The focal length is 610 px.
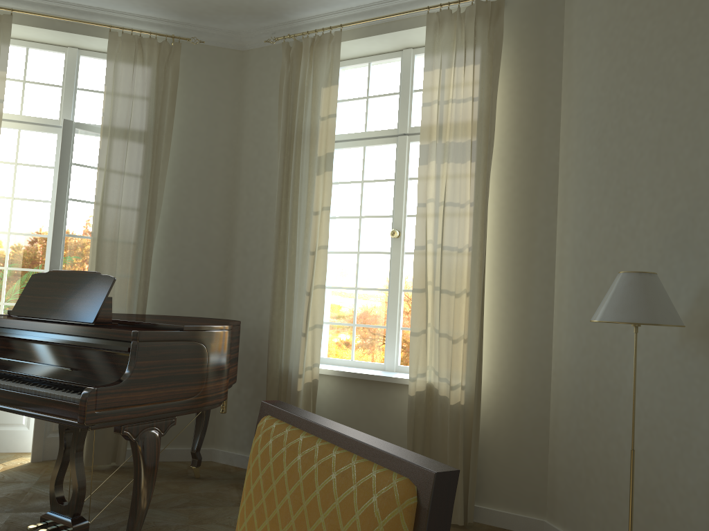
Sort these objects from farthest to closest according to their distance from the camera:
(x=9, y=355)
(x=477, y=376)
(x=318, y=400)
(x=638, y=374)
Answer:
(x=318, y=400) > (x=477, y=376) > (x=9, y=355) > (x=638, y=374)

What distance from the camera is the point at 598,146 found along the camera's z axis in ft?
11.6

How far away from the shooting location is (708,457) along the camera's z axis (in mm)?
2652

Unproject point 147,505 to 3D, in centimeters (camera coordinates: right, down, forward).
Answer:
(-99, 115, 293)

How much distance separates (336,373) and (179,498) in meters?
1.35

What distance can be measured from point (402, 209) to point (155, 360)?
241cm

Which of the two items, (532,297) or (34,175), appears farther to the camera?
(34,175)

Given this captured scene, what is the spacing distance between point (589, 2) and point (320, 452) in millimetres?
3566

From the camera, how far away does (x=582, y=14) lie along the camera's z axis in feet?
12.4

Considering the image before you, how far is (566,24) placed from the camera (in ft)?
13.0

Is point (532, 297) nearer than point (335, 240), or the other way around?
point (532, 297)

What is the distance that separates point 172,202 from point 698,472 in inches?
162

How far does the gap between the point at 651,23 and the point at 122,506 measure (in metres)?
4.13

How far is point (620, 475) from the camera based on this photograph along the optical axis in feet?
10.4

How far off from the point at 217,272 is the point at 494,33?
2.84 metres

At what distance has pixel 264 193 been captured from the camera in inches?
199

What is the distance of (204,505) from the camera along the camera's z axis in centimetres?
396

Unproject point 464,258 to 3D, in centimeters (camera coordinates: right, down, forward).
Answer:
(72, -4, 399)

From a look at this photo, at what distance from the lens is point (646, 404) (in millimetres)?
3026

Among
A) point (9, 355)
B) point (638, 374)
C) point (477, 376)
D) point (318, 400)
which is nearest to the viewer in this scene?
point (638, 374)

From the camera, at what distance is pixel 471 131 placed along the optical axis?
402 centimetres

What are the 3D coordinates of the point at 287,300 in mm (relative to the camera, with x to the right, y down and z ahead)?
(-507, 265, 4656)

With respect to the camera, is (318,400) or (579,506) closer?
(579,506)
